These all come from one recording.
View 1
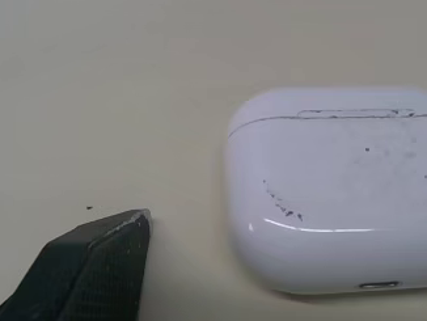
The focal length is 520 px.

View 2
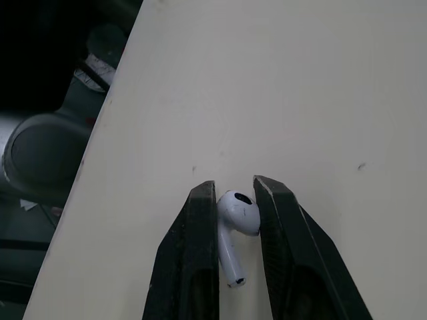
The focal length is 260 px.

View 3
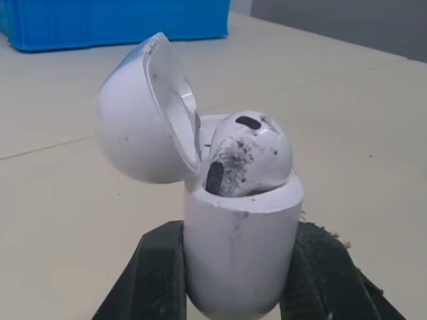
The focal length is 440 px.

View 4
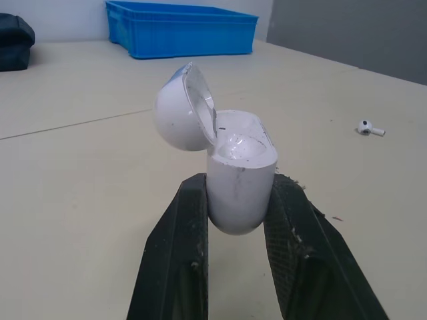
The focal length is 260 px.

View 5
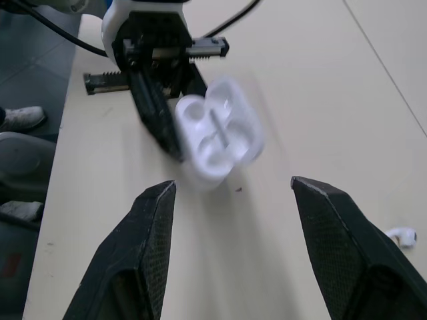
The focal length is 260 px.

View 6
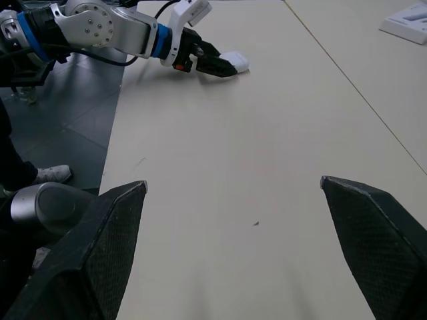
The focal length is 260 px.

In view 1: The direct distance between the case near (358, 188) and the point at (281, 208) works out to 1.4 centimeters.
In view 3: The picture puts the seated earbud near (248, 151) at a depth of 6.9 centimeters.
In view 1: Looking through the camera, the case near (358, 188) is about 9.0 centimeters away.
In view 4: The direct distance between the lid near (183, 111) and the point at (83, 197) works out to 14.2 centimeters.
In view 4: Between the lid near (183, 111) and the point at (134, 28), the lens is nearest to the lid near (183, 111).
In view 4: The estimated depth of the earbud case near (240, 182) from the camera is 7.1 centimeters.
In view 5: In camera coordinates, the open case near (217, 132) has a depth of 14.4 centimeters.
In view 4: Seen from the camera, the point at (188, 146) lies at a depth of 7.4 centimeters.
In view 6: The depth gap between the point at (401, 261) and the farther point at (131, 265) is 2.4 centimeters.
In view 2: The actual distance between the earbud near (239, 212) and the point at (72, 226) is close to 8.2 centimeters.
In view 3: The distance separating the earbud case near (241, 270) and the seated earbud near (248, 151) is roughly 2.0 centimeters.
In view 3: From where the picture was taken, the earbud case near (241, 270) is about 7.2 centimeters away.
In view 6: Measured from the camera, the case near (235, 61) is 44.2 centimeters away.
